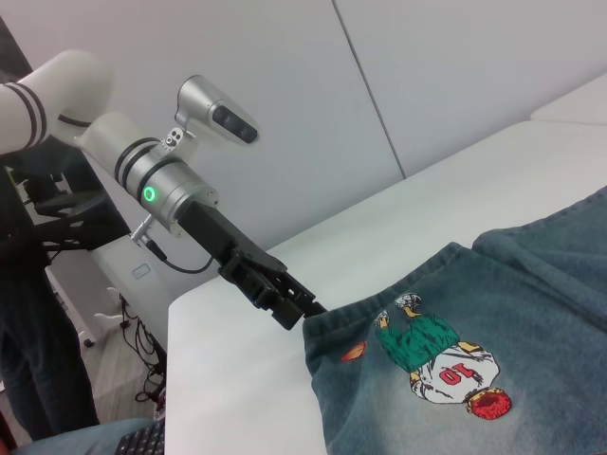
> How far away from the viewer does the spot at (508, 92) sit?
Looks like 87.4 cm.
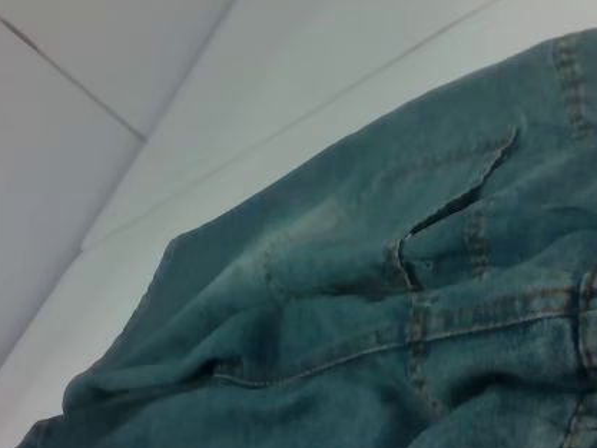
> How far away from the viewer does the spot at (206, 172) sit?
Looks like 81.0 cm.
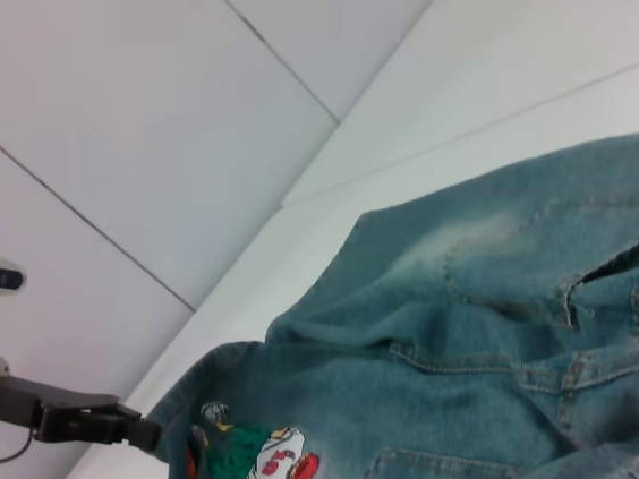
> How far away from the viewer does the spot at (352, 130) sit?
Looks like 102.6 cm.
